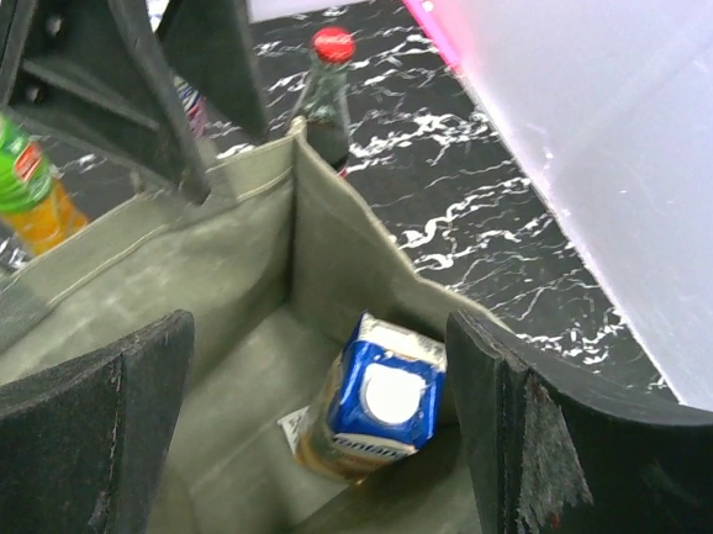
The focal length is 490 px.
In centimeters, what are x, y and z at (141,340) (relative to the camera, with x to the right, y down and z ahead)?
(-5.0, 1.7, 11.1)

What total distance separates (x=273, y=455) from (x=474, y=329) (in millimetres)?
393

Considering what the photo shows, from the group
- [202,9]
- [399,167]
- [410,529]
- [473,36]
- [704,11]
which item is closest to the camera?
[202,9]

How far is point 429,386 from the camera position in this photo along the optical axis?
0.277 metres

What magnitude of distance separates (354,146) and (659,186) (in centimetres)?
35.6

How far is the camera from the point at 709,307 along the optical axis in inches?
20.45

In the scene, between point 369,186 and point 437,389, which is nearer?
point 437,389

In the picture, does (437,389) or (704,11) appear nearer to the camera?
(437,389)

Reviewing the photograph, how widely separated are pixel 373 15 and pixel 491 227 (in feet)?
1.271

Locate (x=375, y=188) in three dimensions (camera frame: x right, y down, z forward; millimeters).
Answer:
(24, -100, 613)

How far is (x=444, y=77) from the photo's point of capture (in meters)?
0.718

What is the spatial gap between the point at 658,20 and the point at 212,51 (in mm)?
462

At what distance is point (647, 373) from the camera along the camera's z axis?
580 mm

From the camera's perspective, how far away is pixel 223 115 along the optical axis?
26.7cm

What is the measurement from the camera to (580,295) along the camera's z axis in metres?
0.607

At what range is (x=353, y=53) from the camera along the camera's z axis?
699 mm

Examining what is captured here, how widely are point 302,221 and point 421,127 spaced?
1.343 ft

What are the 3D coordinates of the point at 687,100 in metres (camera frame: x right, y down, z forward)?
(0.328, -0.165, 0.480)

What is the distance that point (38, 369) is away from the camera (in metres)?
0.242

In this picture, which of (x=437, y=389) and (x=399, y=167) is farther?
(x=399, y=167)

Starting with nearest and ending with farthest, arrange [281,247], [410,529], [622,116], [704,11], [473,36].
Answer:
1. [410,529]
2. [281,247]
3. [704,11]
4. [622,116]
5. [473,36]

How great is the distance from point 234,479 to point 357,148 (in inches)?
16.28

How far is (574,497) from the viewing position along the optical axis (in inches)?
2.81
